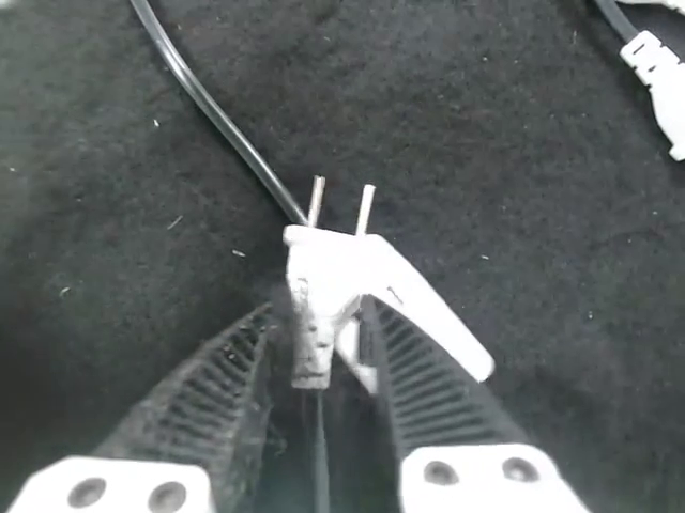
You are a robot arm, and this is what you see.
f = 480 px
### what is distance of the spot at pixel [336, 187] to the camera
14.8 cm

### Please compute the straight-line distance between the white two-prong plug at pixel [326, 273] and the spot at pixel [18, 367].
9.5 cm

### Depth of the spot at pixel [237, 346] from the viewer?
10.7 cm

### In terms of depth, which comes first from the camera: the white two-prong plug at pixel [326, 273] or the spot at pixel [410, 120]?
the white two-prong plug at pixel [326, 273]

